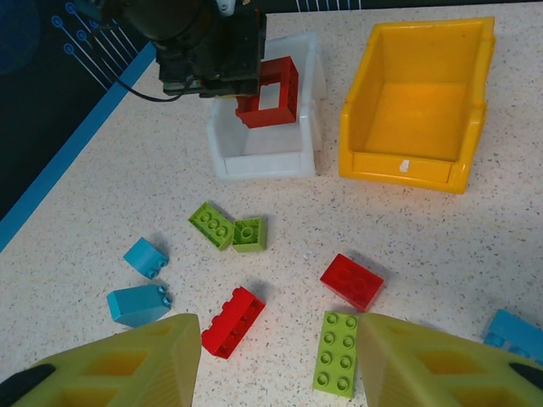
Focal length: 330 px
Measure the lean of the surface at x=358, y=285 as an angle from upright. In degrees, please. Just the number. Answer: 87
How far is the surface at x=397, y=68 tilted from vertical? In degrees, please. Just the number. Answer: 1
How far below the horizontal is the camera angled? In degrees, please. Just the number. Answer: 54
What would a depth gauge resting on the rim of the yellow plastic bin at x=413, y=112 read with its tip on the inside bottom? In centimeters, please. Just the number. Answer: 7.8
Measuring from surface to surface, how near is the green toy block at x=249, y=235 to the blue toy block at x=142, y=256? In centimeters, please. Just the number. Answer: 9.0
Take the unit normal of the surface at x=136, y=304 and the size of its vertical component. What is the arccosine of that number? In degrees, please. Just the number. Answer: 51
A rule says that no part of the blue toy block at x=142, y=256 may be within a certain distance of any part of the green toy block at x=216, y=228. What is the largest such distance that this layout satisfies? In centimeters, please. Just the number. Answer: 4.8
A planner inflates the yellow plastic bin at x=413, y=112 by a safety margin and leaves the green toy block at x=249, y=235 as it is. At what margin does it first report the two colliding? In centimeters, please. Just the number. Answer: 9.4
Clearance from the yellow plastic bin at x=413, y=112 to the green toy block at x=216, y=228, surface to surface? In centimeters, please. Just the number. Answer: 13.3
